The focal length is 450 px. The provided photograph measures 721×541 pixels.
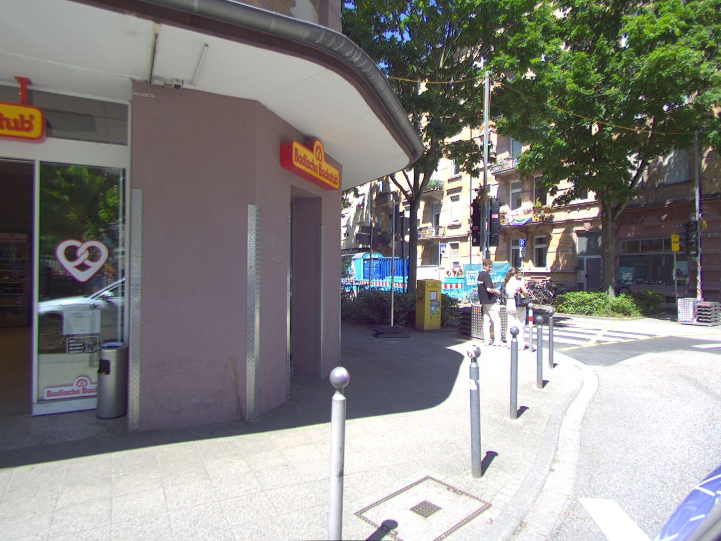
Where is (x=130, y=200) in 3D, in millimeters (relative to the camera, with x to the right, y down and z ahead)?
(-1940, -567, 3724)

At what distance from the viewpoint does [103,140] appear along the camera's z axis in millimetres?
3613

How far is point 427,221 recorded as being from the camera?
37.3m

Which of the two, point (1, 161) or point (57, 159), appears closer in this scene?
point (1, 161)

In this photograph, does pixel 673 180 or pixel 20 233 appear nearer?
pixel 20 233

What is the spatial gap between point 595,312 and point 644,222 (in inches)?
325

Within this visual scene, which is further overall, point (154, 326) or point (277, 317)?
point (277, 317)

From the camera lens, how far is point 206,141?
4022 millimetres

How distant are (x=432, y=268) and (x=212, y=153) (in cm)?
2738

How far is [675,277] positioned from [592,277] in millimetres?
4159

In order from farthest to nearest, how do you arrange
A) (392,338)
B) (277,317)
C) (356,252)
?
(356,252)
(392,338)
(277,317)

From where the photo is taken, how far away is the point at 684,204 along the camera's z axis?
67.0 feet

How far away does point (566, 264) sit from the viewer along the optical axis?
1014 inches

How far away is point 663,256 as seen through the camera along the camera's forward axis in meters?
21.3

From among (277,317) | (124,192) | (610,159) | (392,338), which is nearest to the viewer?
(124,192)

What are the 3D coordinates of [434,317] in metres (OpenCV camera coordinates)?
(1.80, 1.11, 10.99)

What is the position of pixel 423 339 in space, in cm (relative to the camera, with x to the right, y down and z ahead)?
(132, 140, 952)

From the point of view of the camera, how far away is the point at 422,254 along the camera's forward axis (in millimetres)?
37947

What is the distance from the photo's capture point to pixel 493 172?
1210 inches

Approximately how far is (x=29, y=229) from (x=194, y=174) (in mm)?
1468

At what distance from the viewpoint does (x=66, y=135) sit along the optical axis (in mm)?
3986

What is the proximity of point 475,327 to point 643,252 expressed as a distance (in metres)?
16.7

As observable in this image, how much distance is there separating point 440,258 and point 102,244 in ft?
94.1
